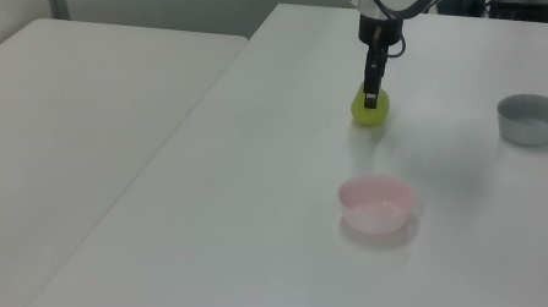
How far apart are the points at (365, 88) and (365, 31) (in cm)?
10.0
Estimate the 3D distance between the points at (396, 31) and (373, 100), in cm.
13.4
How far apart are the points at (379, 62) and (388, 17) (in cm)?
8.7
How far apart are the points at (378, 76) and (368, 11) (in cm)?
11.2
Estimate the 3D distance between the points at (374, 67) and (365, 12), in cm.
9.4
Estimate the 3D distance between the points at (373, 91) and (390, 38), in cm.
9.5
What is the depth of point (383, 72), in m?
1.32
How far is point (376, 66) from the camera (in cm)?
128.2
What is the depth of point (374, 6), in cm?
123.9
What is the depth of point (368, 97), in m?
1.35
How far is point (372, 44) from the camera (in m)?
1.29
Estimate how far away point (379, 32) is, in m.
1.27
